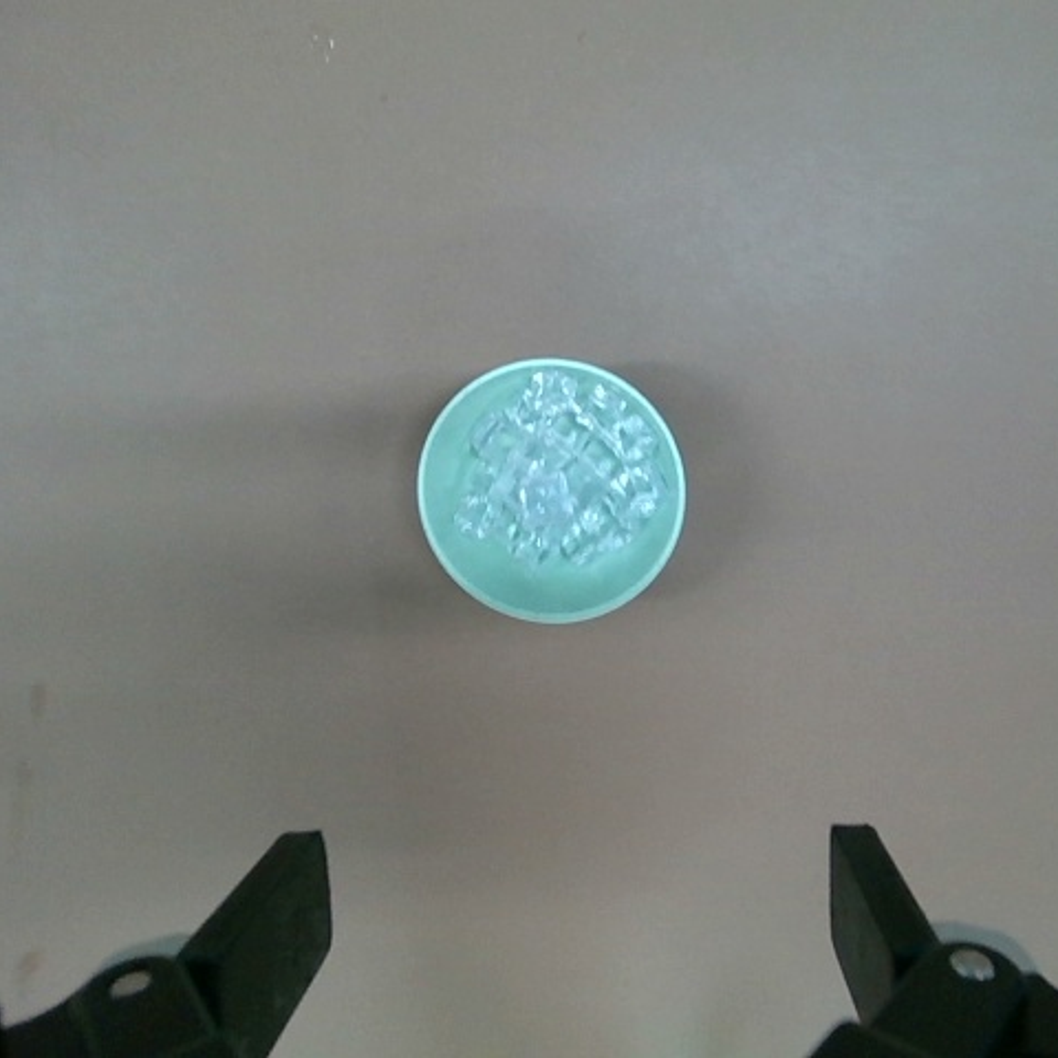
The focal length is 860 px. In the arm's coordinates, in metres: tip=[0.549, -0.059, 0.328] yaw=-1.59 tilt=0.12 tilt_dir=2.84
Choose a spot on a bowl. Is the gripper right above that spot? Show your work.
Bowl: pixel (461, 552)
Going straight down, the gripper lands at: (628, 514)
Gap right in the image: about -0.088 m
Gap up in the image: about -0.017 m
Image right, in the arm's axes = (cos(yaw), sin(yaw)) = (cos(-1.59), sin(-1.59)) = (-0.019, -1.000)
Image up, in the arm's axes = (-sin(yaw), cos(yaw)) = (1.000, -0.019)
Move = gap right * image right + gap up * image up = -0.088 * (-0.019, -1.000) + (-0.017) * (1.000, -0.019) = (-0.015, 0.088) m
Target = tip + move = (0.549, -0.059) + (-0.015, 0.088) = (0.534, 0.029) m
Length of the move = sqrt((-0.015)^2 + 0.088^2) = 0.089 m
Lined up (within 0.02 m)? 0.089 >= 0.02, so no
